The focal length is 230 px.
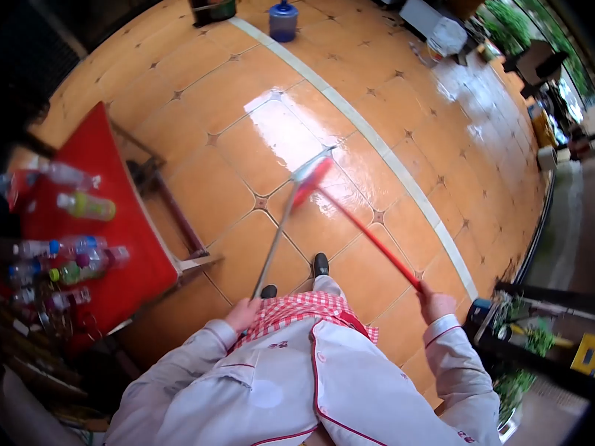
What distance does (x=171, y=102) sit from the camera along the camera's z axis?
1286 millimetres

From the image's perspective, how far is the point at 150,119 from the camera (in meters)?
1.316

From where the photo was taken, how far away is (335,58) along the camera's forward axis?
170.1 cm

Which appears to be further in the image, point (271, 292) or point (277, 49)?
point (277, 49)

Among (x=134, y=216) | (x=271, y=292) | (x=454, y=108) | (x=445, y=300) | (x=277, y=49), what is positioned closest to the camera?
(x=445, y=300)

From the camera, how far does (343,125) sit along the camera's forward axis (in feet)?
4.416

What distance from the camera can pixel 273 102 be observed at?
1.315 meters

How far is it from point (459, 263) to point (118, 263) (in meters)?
1.844

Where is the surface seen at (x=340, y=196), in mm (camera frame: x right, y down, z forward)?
(252, -155, 1312)

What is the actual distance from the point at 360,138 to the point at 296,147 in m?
0.409

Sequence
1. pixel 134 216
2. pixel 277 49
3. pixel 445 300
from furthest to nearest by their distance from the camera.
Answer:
pixel 277 49 > pixel 134 216 > pixel 445 300

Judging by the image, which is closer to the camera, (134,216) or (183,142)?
(134,216)

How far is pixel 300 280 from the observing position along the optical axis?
1241mm

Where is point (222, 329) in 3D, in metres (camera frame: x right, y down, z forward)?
(-0.143, 0.207, 0.393)

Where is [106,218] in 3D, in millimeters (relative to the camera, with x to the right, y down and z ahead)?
(-574, -14, 513)

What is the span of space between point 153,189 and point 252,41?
4.177ft

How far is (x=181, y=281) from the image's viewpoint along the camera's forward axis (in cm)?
110.0

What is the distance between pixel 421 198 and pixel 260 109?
3.856ft

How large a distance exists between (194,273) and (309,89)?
1.360 m

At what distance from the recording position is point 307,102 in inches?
52.93

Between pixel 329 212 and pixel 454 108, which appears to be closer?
pixel 329 212

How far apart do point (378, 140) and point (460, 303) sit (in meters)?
1.309

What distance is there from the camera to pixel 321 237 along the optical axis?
52.75 inches
